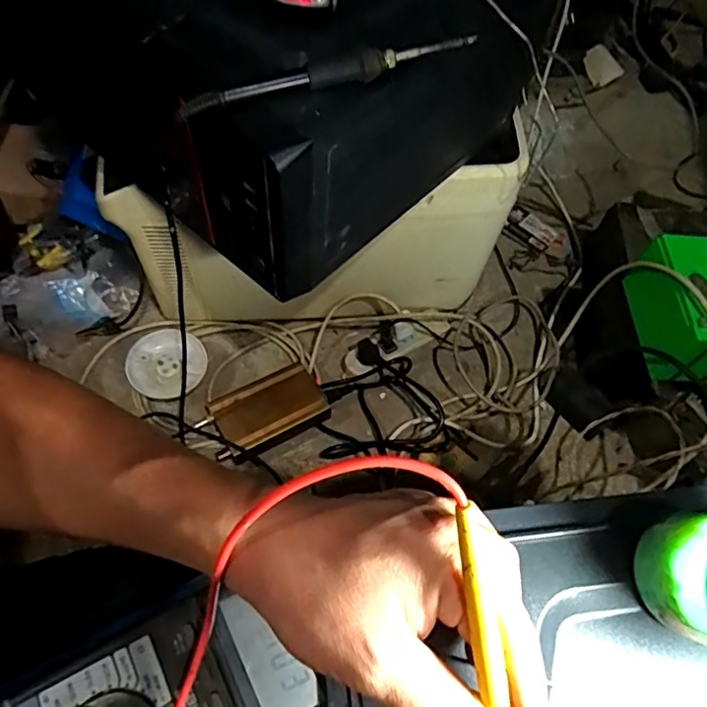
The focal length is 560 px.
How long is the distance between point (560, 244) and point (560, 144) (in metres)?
0.208

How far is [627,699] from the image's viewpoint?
25.2cm

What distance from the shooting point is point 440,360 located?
84.4 centimetres

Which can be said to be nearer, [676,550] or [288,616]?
[288,616]

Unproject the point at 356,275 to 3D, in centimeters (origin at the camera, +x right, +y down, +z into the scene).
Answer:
(0.5, -10.6, 75.9)

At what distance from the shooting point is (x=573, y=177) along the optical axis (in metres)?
1.017

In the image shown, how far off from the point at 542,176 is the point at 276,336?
21.98 inches

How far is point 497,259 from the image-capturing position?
94.7 centimetres

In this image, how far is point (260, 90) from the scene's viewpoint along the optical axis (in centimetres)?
37.4

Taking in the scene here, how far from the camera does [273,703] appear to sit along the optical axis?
0.826ft

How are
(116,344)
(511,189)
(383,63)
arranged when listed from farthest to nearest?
(116,344)
(511,189)
(383,63)

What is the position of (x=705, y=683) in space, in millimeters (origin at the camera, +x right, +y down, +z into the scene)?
(162, 152, 256)

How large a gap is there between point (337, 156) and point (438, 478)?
291 millimetres

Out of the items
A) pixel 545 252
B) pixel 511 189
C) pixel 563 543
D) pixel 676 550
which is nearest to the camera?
pixel 676 550

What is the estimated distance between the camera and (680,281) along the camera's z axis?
594 mm

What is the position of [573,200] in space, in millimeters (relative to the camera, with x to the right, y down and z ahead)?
(395, -275, 1002)

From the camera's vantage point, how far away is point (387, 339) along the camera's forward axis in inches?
32.47

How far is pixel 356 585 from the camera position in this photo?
0.196 metres

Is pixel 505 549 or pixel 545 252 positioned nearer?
pixel 505 549

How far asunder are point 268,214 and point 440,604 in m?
0.309

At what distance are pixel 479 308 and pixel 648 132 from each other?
1.755 feet

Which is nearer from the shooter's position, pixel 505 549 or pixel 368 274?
pixel 505 549

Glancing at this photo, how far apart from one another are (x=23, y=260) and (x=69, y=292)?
0.109 meters
